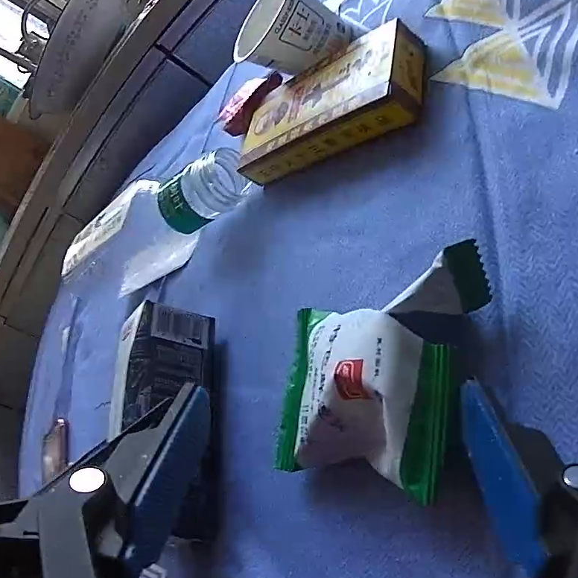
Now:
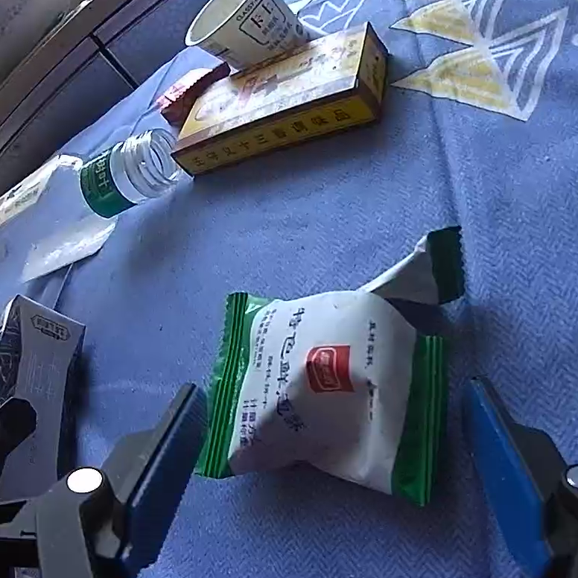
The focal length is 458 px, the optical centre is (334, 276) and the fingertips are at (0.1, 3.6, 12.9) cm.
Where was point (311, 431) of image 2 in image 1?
[353, 432]
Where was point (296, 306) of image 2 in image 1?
[337, 322]
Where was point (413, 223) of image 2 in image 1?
[452, 230]
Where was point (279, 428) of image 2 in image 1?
[326, 430]
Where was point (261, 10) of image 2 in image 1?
[297, 18]
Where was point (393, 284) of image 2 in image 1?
[415, 298]
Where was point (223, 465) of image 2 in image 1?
[292, 461]
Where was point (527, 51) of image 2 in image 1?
[555, 29]
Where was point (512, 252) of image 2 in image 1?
[541, 256]
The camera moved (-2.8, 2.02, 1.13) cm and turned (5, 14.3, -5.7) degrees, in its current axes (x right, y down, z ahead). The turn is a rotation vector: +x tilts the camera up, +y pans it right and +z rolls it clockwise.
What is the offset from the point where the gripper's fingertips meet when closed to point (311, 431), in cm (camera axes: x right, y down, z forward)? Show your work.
Same point in image 1: (353, 432)
Lens distortion: small
Without the rotation = (353, 432) rotated by (-5, -14.3, 5.7) degrees = (217, 478)
Shift in x = 217 - 311 = -94 px
Pixels from centre = 217 - 334 = -117 px
Depth = (focal length × move right - pixels from centre × move ahead) / shift = (458 × (-2.8) - (-117) × 1.13) / (-94) = (-1282.4 - (-132.21)) / (-94) = -1150.19 / (-94) = 12.2 cm
Right of the camera ≈ -0.6 cm
Down from the camera ≈ 4.3 cm
From the fingertips = (right, down, depth) - fingertips = (-0.6, 4.3, 12.2) - (0.1, 3.6, 12.9) = (-0.7, 0.7, -0.7) cm
Would the fingertips close on that exact spot? yes
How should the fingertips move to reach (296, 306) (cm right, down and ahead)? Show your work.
Same point in image 1: (337, 322)
Lens distortion: small
Without the rotation = (337, 322) rotated by (-5, -14.3, 5.7) degrees = (213, 359)
Shift in x = 213 - 296 = -83 px
Pixels from centre = 213 - 334 = -121 px
Depth = (focal length × move right - pixels from centre × move ahead) / shift = (458 × (-2.8) - (-121) × 1.13) / (-83) = (-1282.4 - (-136.73)) / (-83) = -1145.67 / (-83) = 13.8 cm
Right of the camera = (x - centre x) × depth / focal length = (296 - 334) × 13.8 / 458 = -1.1 cm
Down from the camera = (y - centre y) × depth / focal length = (306 - 276) × 13.8 / 458 = 0.9 cm
From the fingertips = (right, down, depth) - fingertips = (-1.1, 0.9, 13.8) - (0.1, 3.6, 12.9) = (-1.2, -2.7, 0.9) cm
Would the fingertips close on that exact spot? no
